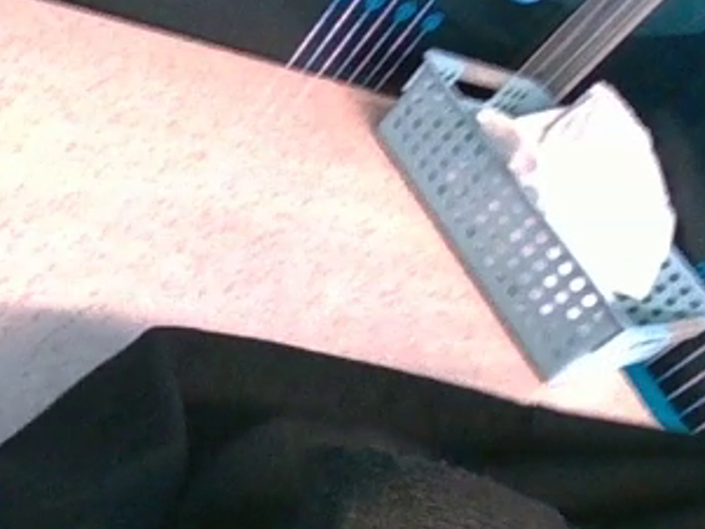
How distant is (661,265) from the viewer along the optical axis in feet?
2.727

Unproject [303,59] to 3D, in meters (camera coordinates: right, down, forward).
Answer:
(-0.043, -0.176, 0.782)

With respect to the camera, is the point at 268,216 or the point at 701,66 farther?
the point at 701,66

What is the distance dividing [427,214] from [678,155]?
0.260m

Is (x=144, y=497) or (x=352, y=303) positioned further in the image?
(x=352, y=303)

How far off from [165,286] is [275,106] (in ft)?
0.851

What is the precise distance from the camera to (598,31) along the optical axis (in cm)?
88.8

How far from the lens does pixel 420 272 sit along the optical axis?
0.692 m

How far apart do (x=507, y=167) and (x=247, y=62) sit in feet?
0.739

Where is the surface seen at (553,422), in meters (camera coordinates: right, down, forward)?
(0.072, 0.057, 0.331)

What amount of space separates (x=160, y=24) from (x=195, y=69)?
0.142ft

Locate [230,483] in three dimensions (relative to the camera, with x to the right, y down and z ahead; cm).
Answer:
(-3.5, 6.3, 26.0)

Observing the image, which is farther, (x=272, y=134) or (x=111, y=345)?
(x=272, y=134)

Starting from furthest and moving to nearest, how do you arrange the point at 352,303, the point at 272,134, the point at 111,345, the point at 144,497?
1. the point at 272,134
2. the point at 352,303
3. the point at 111,345
4. the point at 144,497

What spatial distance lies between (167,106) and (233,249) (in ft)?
0.417

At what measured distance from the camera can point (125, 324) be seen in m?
0.468

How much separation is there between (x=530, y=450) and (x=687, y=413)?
55.5cm

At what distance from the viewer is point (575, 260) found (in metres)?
0.672

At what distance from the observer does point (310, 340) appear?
0.557 metres

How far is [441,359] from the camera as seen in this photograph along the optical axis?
63.3 cm

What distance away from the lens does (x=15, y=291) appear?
1.433 feet

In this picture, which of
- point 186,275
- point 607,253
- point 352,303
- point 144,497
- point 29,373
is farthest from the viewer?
point 607,253

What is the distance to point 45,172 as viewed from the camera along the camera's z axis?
505mm
